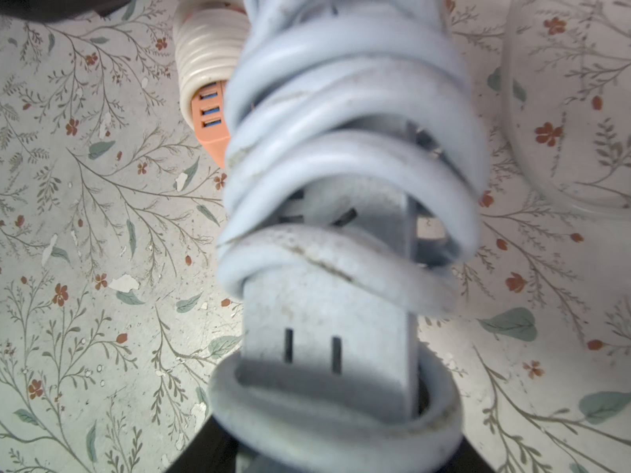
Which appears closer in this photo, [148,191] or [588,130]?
[588,130]

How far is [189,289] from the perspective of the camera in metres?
0.23

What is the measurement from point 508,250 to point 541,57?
139 mm

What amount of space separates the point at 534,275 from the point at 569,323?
3.2 cm

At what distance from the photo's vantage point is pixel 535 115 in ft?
0.59

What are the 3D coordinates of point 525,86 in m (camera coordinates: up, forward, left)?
(0.103, 0.185, -0.155)

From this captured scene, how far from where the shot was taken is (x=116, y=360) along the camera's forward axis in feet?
0.78

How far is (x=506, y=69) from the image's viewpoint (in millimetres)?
190

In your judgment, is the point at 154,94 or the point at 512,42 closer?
the point at 512,42

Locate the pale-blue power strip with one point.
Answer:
(322, 323)

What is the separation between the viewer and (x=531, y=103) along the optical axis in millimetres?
182

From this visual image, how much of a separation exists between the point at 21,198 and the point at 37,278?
89mm

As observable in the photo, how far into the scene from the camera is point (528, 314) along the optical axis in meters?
0.16

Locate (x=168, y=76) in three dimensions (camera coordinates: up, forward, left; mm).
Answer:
(151, 273, 148)

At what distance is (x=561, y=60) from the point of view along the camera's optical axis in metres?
0.18

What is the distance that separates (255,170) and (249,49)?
0.03m

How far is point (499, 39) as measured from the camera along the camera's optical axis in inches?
7.66
